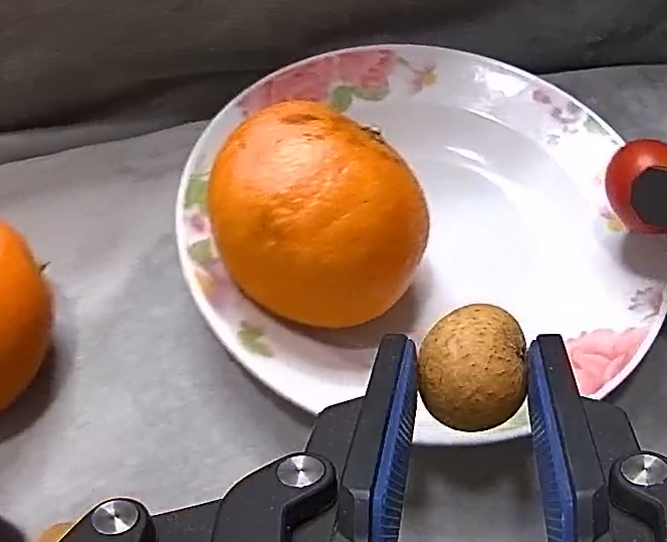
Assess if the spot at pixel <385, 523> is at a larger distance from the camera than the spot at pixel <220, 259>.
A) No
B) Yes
A
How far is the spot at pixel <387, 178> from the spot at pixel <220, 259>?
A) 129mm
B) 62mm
B
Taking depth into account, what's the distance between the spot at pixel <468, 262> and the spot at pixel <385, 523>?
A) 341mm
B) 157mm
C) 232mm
B
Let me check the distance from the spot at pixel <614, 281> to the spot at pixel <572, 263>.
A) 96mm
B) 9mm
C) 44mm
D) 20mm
D
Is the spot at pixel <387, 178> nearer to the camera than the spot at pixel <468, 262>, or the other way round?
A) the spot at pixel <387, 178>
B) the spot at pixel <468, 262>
A
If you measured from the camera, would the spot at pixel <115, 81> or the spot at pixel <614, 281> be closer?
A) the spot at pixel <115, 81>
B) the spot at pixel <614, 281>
B
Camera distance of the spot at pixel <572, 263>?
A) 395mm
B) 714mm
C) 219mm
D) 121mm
C
